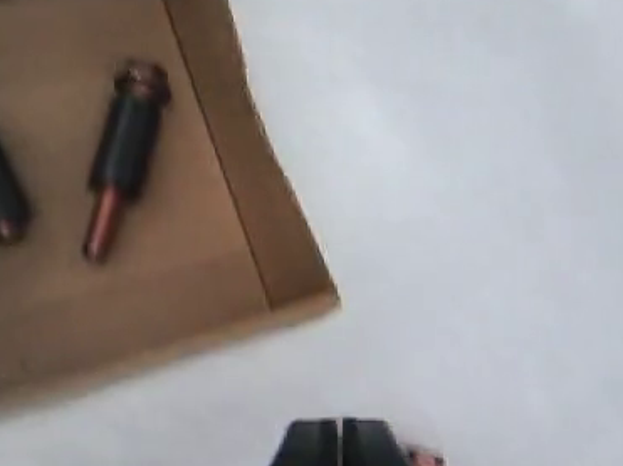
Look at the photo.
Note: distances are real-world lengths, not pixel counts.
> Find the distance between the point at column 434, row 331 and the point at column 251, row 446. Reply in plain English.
It's about 9.0 centimeters.
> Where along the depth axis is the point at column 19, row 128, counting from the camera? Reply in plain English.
It's about 27.8 centimeters away.
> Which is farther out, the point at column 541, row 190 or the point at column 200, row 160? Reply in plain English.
The point at column 541, row 190 is the farther one.
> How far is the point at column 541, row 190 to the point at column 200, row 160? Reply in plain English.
My estimate is 16.0 centimeters.
